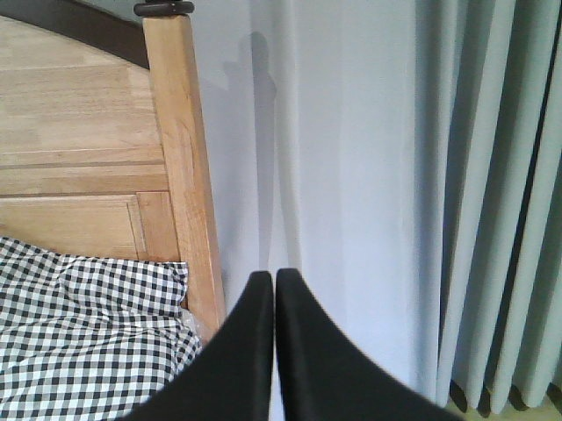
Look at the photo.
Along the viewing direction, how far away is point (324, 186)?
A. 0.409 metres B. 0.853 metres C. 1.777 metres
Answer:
B
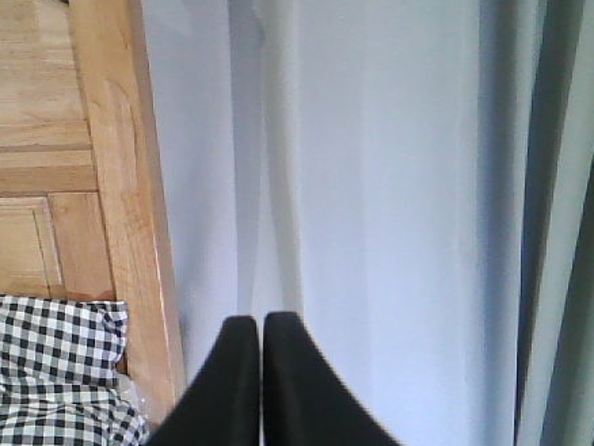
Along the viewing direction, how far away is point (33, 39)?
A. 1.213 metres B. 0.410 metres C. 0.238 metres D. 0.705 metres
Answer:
D
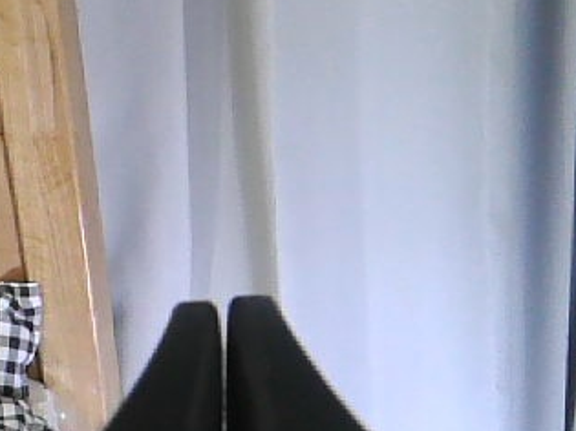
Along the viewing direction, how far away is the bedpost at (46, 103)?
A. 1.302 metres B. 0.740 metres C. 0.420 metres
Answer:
B
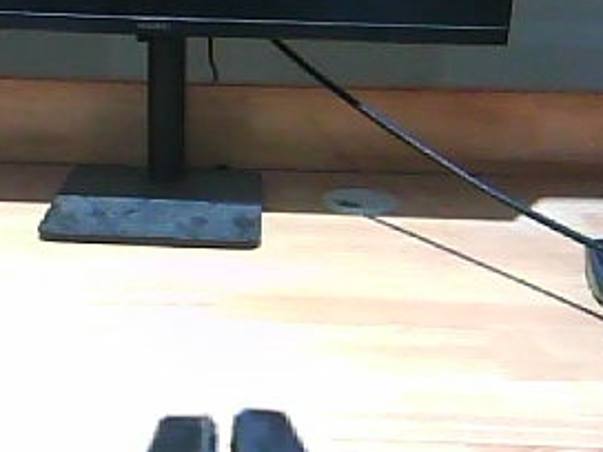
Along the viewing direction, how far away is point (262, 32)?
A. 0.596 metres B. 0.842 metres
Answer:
B
